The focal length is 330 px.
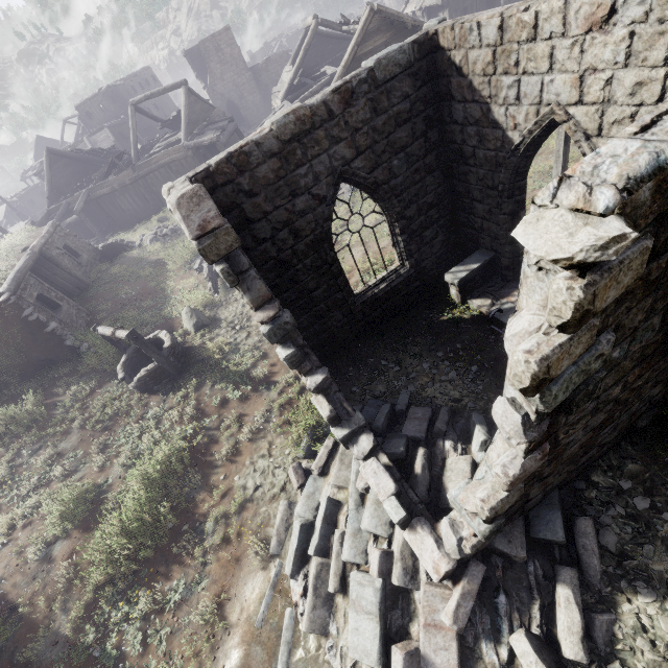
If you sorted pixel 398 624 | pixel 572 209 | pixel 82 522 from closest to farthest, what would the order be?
1. pixel 572 209
2. pixel 398 624
3. pixel 82 522

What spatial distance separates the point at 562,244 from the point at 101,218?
33.4 meters

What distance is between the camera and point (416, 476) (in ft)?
16.9

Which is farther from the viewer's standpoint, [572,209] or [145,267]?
[145,267]

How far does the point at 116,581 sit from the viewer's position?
6.27 metres

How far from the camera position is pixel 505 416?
119 inches

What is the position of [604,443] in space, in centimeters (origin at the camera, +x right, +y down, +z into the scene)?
(382, 154, 471)

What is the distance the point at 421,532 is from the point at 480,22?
768cm

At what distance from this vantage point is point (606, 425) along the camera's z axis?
4.19m

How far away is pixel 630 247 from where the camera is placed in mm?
1996

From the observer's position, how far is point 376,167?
7.01 metres

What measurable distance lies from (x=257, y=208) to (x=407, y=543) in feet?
19.9

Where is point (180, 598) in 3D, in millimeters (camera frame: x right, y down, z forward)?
(-2656, 4564, 5762)

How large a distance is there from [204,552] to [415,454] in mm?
4436

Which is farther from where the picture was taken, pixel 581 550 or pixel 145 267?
pixel 145 267

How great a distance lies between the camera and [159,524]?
6977 millimetres

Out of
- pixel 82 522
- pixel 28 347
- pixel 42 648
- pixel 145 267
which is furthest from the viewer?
pixel 145 267

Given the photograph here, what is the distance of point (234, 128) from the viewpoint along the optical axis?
25406mm

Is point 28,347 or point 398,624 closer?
point 398,624

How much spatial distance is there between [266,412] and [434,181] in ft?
22.8

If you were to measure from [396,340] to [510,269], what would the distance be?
326 cm

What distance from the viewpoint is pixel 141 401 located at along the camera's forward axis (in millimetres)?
9812

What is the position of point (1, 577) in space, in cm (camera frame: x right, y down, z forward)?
(-661, 485, 664)
